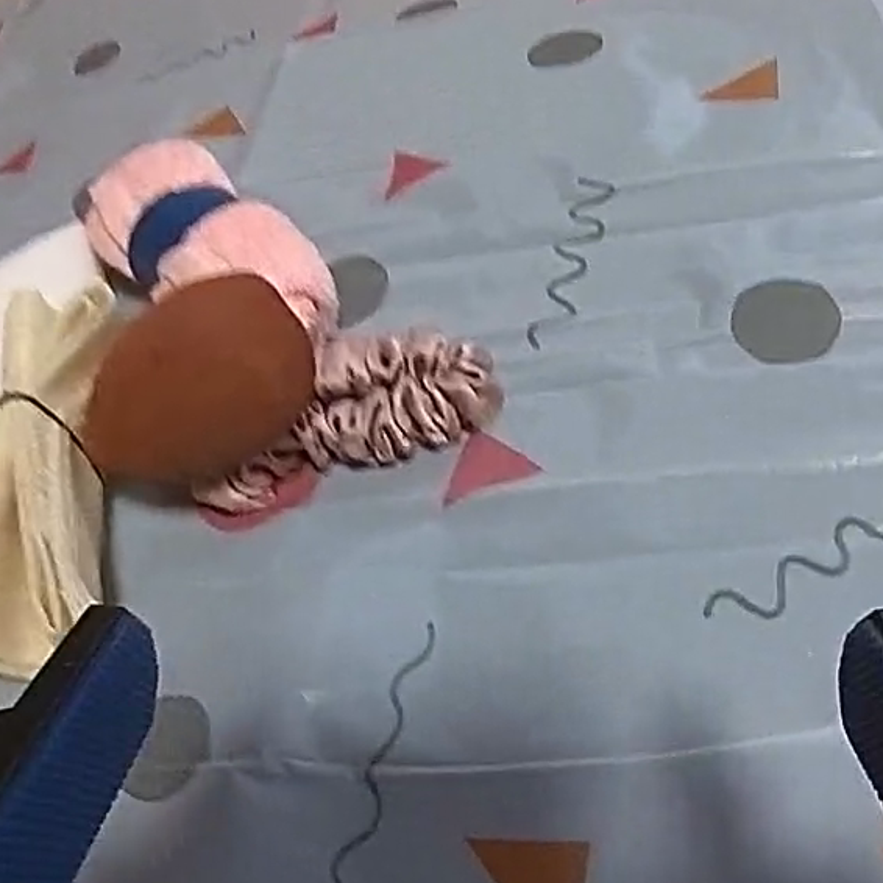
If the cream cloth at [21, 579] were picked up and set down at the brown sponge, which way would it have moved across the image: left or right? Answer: right
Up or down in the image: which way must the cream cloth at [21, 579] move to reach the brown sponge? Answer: up
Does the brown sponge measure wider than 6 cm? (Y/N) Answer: N
